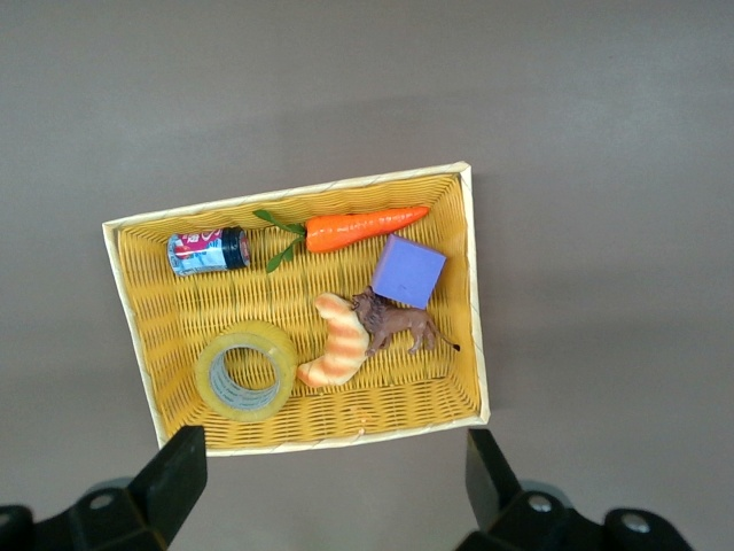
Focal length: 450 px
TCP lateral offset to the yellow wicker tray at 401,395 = 5.4 centimeters to the right
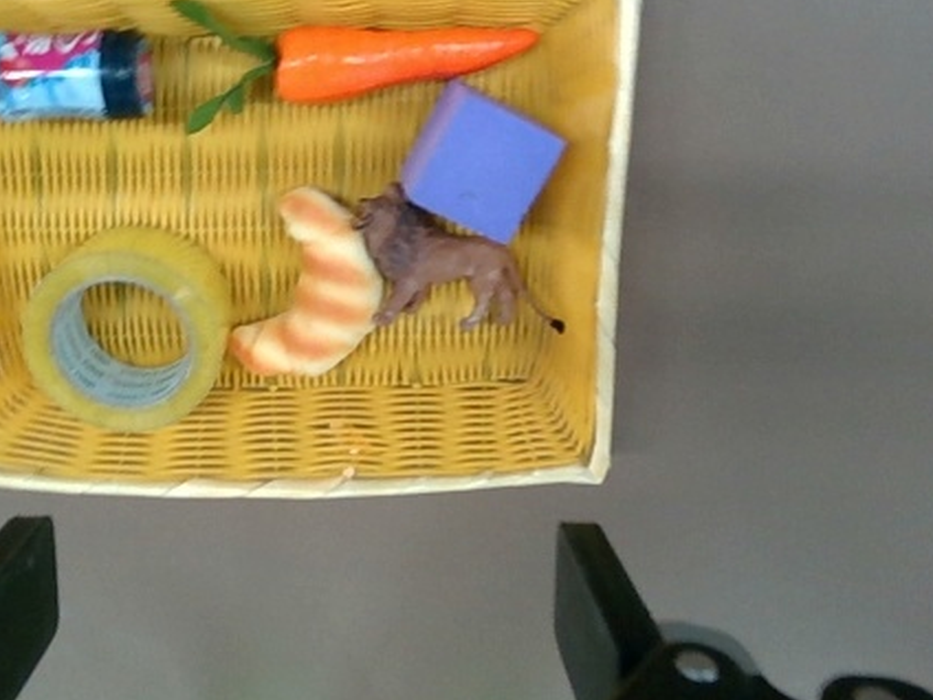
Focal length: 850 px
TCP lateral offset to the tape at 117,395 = 13.4 centimeters to the left
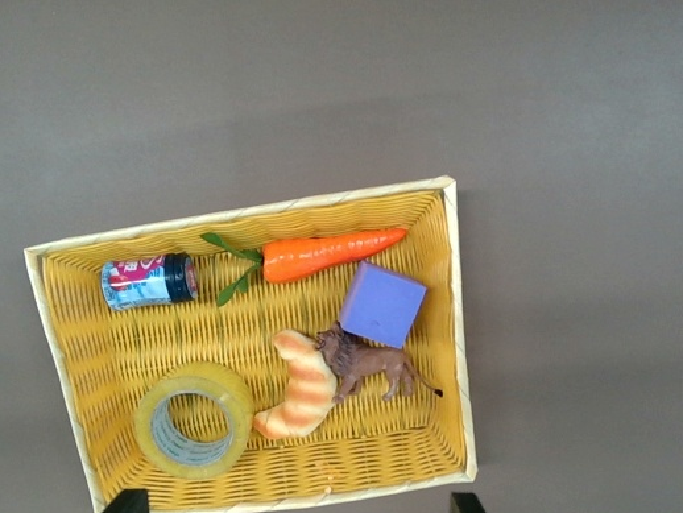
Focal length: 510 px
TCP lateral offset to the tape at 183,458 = 14.3 centimeters to the left
